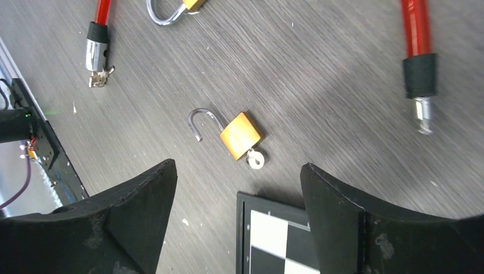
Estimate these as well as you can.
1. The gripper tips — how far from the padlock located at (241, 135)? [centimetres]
roughly 8.1 cm
